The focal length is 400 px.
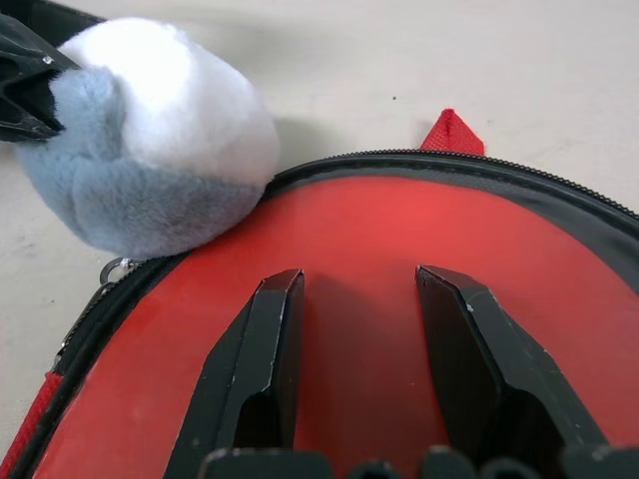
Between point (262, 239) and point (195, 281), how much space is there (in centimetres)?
2.3

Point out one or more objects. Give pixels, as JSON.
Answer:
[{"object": "small metal ring", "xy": [110, 268]}]

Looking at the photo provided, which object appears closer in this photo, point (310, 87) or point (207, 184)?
point (207, 184)

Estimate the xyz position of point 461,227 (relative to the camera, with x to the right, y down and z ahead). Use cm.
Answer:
(4.4, -0.4, 11.6)

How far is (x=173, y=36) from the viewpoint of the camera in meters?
0.102

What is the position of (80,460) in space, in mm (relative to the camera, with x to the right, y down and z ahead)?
(-54, 51, 89)

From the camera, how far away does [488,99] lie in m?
0.163

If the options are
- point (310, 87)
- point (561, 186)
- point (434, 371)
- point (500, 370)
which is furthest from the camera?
point (310, 87)

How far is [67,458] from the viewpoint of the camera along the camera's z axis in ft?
0.295

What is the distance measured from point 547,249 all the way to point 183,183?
0.101 meters

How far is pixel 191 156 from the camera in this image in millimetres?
98

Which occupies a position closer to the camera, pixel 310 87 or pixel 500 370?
pixel 500 370

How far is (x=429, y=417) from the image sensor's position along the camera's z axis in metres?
0.085

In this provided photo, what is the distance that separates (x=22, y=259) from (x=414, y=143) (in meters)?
0.156

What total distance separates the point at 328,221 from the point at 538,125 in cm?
9.7

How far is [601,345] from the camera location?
0.094 m

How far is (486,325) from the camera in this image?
68 mm

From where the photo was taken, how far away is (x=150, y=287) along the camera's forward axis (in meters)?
0.112
